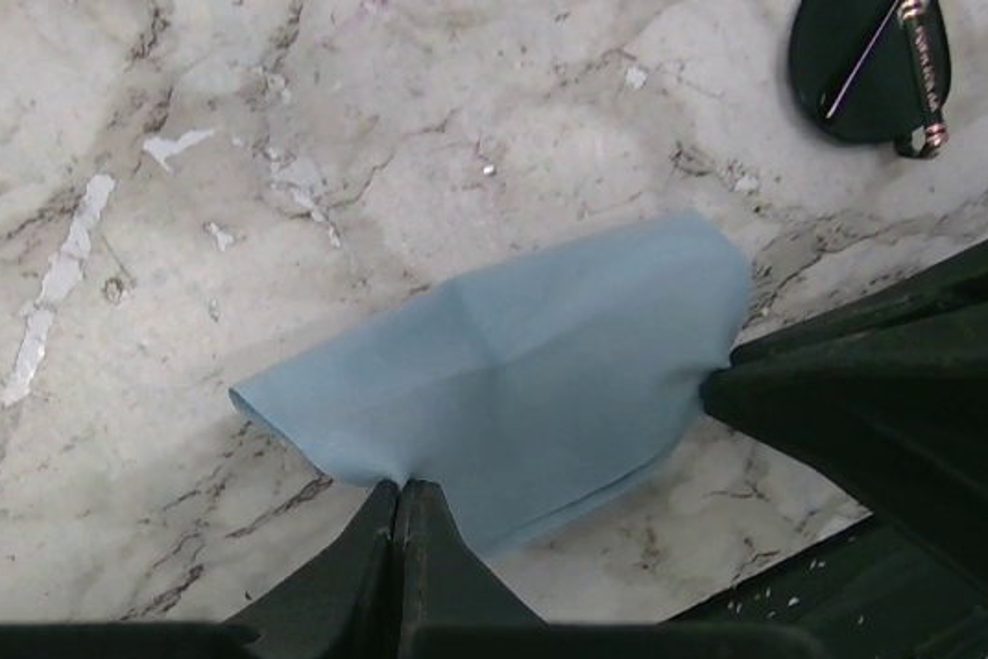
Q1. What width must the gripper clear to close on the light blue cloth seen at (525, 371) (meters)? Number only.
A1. 0.064

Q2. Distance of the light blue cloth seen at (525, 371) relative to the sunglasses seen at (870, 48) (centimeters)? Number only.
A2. 15.1

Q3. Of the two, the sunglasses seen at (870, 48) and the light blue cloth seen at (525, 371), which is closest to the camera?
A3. light blue cloth

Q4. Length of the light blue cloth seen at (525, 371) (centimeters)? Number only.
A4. 10.6

